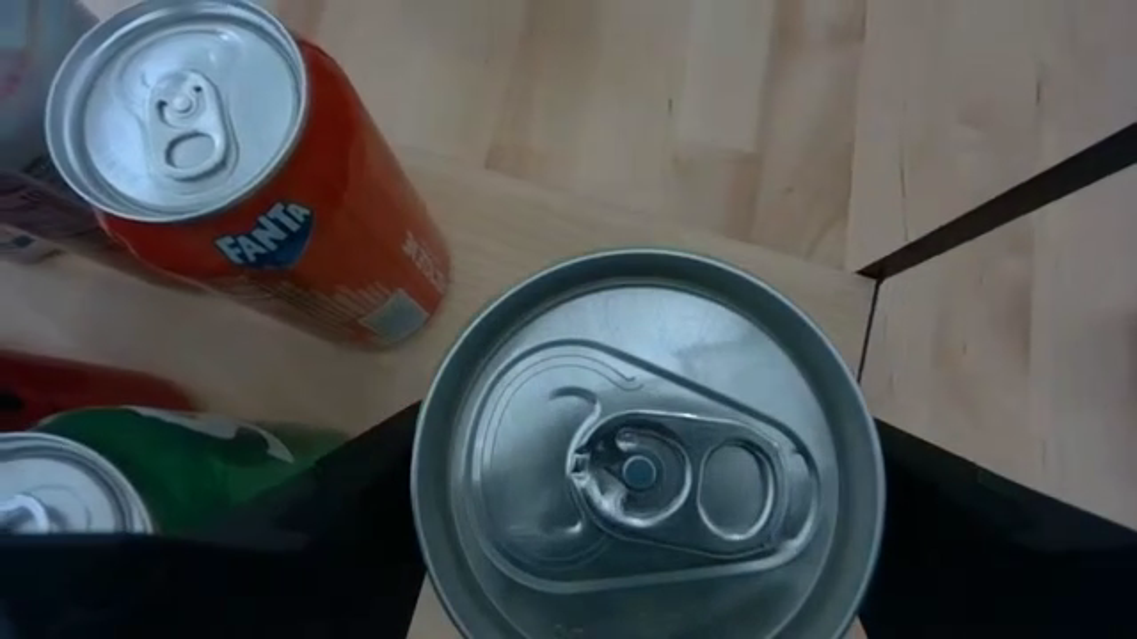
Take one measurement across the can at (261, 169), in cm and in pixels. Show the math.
Actual span: about 6.7 cm
Opposite edges: (186, 276), (335, 64)
Span in pixels = sqrt((335 - 186)^2 + (276 - 64)^2) = 259 px
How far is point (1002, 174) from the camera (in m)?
0.301
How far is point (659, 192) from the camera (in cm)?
29.9
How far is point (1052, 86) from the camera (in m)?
0.313
